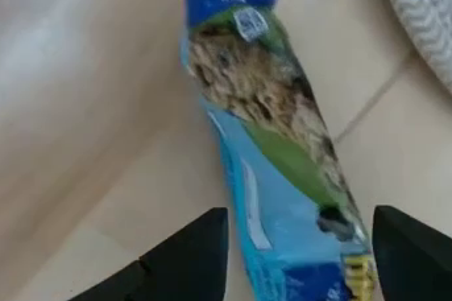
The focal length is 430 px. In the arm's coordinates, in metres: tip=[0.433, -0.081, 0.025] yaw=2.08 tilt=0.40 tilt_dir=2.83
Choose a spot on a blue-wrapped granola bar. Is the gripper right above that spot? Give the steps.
Blue-wrapped granola bar: pixel (282, 163)
Going straight down, the gripper lands at: (292, 219)
Offset right in the image ≈ -0.002 m
Offset up in the image ≈ 0.016 m
Image right, in the arm's axes = (cos(yaw), sin(yaw)) = (cos(2.08), sin(2.08)) = (-0.487, 0.873)
Image up, in the arm's axes = (-sin(yaw), cos(yaw)) = (-0.873, -0.487)
Move = offset right · image right + offset up · image up = -0.002 · (-0.487, 0.873) + 0.016 · (-0.873, -0.487) = (-0.013, -0.010) m
Target = tip + move = (0.433, -0.081) + (-0.013, -0.010) = (0.420, -0.091) m
Length of the move = √((-0.013)² + (-0.010)²) = 0.016 m
Lined up (within 0.02 m)? 0.016 < 0.02, so yes
